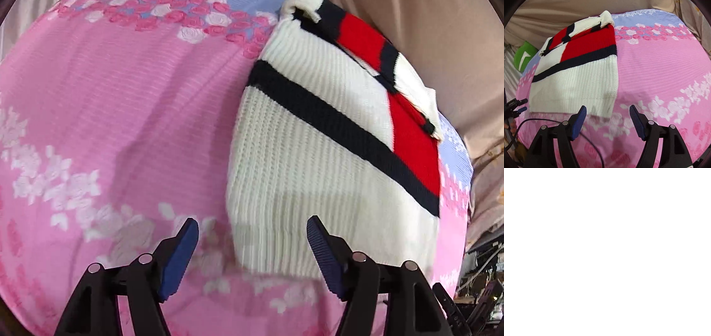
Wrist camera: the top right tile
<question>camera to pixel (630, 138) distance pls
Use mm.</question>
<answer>It's about 121 mm away.</answer>
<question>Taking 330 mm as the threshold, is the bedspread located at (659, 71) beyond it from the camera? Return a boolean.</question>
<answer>false</answer>
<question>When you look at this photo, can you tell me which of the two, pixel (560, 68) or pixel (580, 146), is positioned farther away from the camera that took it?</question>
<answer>The farther one is pixel (560, 68).</answer>
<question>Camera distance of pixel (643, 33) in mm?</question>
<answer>Approximately 222 mm.</answer>
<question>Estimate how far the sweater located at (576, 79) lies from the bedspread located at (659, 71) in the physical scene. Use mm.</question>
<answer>Best guess: 211 mm.</answer>
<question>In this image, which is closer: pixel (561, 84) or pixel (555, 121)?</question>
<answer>That would be pixel (555, 121).</answer>
